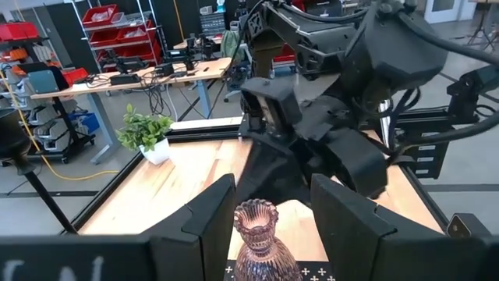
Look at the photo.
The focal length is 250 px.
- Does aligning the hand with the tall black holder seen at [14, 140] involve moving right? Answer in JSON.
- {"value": false}
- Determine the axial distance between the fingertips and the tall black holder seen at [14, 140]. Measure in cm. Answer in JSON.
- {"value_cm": 6}
